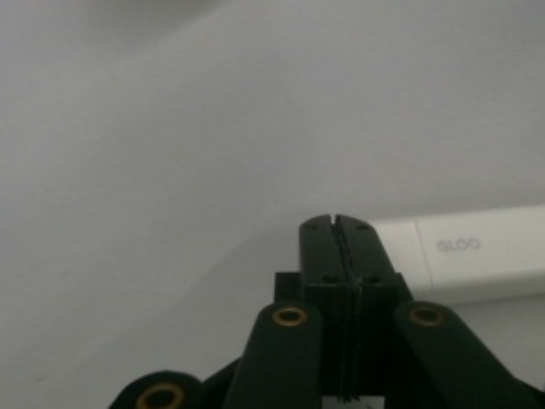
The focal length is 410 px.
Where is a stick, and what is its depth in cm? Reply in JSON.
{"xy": [532, 250], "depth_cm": 10.2}
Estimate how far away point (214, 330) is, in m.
0.104
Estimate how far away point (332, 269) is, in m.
0.079
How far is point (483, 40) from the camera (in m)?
0.163
